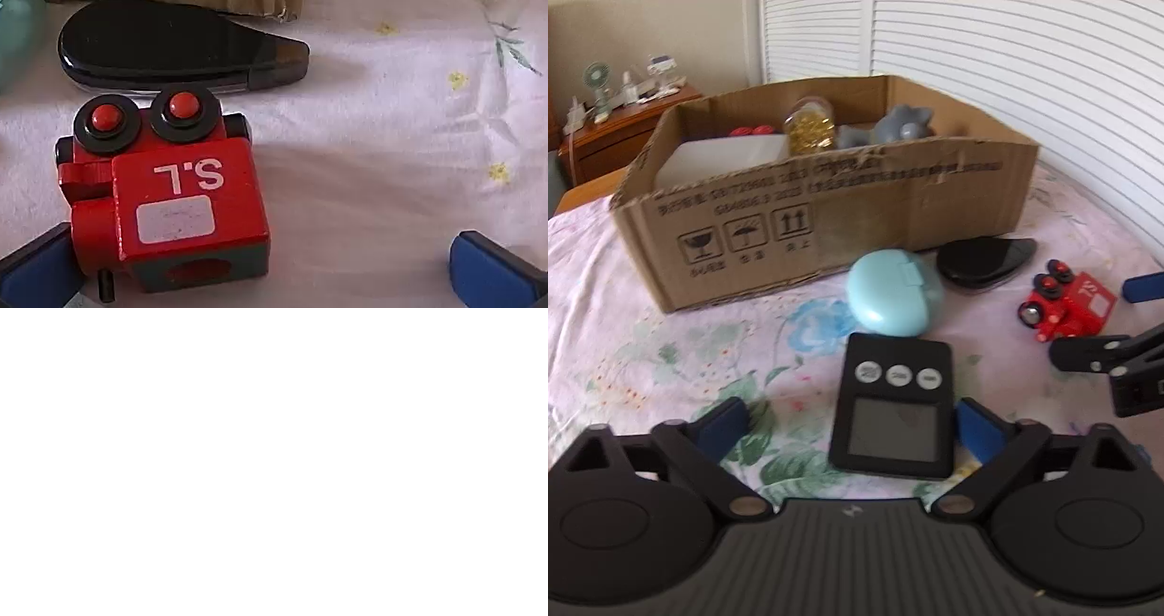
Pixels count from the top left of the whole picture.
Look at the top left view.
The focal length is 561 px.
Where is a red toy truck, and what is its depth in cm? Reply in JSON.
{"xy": [170, 204], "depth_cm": 12.9}
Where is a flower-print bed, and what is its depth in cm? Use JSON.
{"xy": [477, 114], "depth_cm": 17.7}
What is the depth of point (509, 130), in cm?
17.3
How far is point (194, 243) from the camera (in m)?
0.12
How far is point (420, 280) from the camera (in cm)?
14.3
